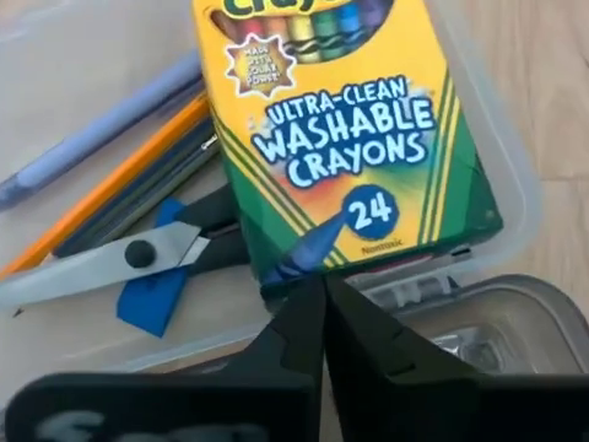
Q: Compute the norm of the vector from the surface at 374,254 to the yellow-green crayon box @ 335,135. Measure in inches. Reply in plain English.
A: Roughly 1.4 inches in a straight line.
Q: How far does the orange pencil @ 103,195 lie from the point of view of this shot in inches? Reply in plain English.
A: Its depth is about 5.7 inches.
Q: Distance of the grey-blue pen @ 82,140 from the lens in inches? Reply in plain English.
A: It's roughly 5.8 inches from the lens.
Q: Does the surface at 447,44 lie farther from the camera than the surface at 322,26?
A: Yes.
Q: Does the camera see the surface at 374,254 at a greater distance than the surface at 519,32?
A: No.
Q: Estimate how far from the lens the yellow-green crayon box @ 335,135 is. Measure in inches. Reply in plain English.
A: It's about 4.4 inches away.
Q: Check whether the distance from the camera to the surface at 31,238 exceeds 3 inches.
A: Yes.
